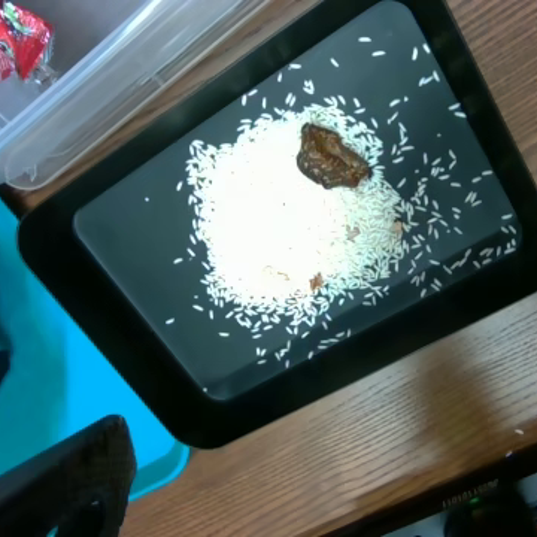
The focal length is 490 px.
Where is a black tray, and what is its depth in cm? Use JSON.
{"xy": [100, 236], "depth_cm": 31.6}
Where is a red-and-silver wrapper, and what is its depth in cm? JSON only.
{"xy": [5, 36], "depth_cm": 22.9}
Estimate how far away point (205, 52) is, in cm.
27.2
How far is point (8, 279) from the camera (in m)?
0.331
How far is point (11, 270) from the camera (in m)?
0.328
